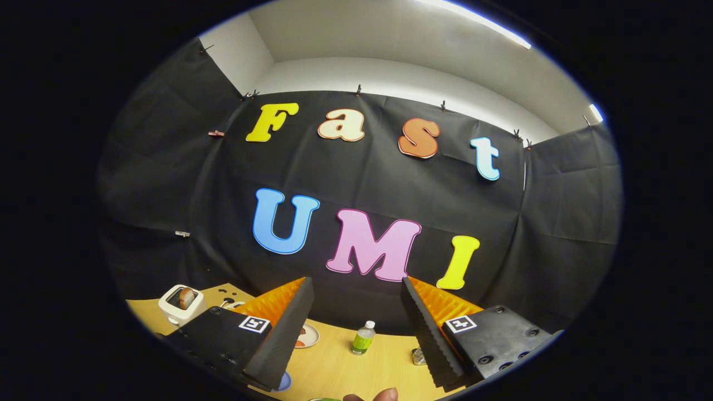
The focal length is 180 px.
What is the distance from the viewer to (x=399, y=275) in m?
0.71

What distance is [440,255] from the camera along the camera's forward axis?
71.6cm

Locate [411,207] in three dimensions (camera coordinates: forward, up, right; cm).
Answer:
(76.0, 0.1, 21.5)

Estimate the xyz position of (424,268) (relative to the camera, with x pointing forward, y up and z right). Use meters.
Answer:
(0.712, -0.297, 0.271)

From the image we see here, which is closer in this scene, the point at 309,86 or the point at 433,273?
the point at 433,273

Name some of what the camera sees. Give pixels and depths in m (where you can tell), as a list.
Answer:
- wooden table (340, 368)
- toaster (180, 304)
- green bottle (362, 337): 0.446 m
- small plate (308, 336): 0.528 m

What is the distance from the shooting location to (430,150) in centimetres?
80.9

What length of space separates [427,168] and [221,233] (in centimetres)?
115.6

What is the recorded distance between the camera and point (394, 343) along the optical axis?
0.56 meters

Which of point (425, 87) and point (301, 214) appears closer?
point (301, 214)

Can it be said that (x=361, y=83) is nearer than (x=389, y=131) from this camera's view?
No

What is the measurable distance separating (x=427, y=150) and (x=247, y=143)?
40.34 inches

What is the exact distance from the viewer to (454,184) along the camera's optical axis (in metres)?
0.77

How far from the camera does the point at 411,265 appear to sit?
28.24 inches

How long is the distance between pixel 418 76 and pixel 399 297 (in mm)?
1708

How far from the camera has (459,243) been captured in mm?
717

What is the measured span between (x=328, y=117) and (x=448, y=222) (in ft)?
2.85

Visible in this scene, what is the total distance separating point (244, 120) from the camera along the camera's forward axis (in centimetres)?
93.3
